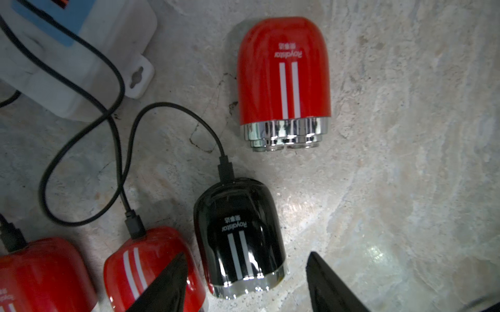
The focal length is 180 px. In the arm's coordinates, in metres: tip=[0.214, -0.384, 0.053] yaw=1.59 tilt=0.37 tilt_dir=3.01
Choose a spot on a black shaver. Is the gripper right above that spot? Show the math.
Black shaver: at (237, 223)
Where the gripper would land: (246, 252)
Error right in the image ~ -0.005 m
Error up in the image ~ 0.014 m
Image right, in the arm's axes = (cos(yaw), sin(yaw)) = (cos(1.59), sin(1.59)) = (-0.019, 1.000)
Image up, in the arm's axes = (-sin(yaw), cos(yaw)) = (-1.000, -0.019)
Move = error right * image right + error up * image up = -0.005 * (-0.019, 1.000) + 0.014 * (-1.000, -0.019) = (-0.014, -0.005) m
New position = tip + move = (0.214, -0.384) + (-0.014, -0.005) = (0.200, -0.389) m
Distance to move = sqrt((-0.014)**2 + (-0.005)**2) = 0.015 m
Lined up (within 0.02 m)? 0.015 < 0.02, so yes
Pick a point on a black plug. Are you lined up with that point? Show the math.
Black plug: at (132, 221)
Where the gripper would land: (246, 252)
Error right in the image ~ -0.074 m
Error up in the image ~ 0.009 m
Image right, in the arm's axes = (cos(yaw), sin(yaw)) = (cos(1.59), sin(1.59)) = (-0.019, 1.000)
Image up, in the arm's axes = (-sin(yaw), cos(yaw)) = (-1.000, -0.019)
Move = error right * image right + error up * image up = -0.074 * (-0.019, 1.000) + 0.009 * (-1.000, -0.019) = (-0.008, -0.074) m
New position = tip + move = (0.214, -0.384) + (-0.008, -0.074) = (0.206, -0.458) m
Distance to move = sqrt((-0.008)**2 + (-0.074)**2) = 0.074 m
Lined up (within 0.02 m)? 0.074 >= 0.02, so no
